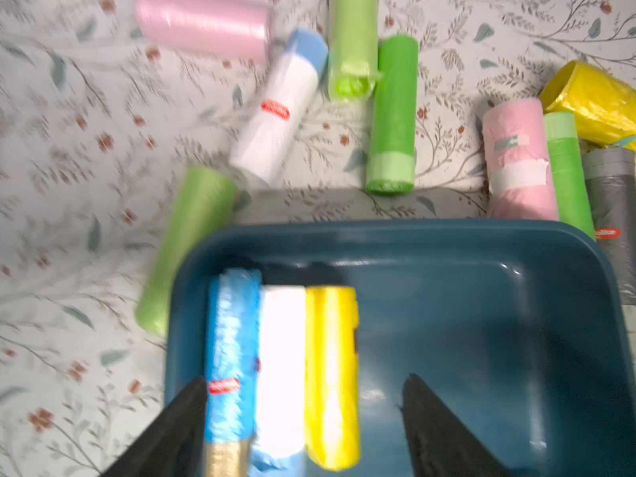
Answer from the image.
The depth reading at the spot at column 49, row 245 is 24.1cm.
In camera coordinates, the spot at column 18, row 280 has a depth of 23.4cm.
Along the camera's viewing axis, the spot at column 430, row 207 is 29.5cm out.
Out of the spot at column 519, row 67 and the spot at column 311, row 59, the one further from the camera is the spot at column 519, row 67.
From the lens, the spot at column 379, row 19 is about 31.8cm away.
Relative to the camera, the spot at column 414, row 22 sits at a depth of 32.3cm.
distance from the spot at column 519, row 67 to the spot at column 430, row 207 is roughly 20.3cm
